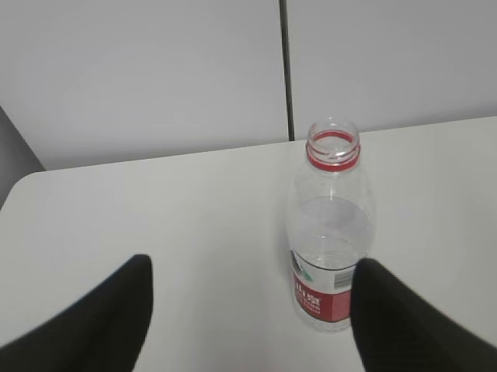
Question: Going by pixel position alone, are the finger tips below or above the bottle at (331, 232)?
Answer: below

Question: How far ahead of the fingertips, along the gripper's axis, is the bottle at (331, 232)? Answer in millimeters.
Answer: 118 mm

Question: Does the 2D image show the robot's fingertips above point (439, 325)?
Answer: yes

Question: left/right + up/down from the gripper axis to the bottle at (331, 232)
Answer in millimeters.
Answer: right by 50 mm; down by 49 mm

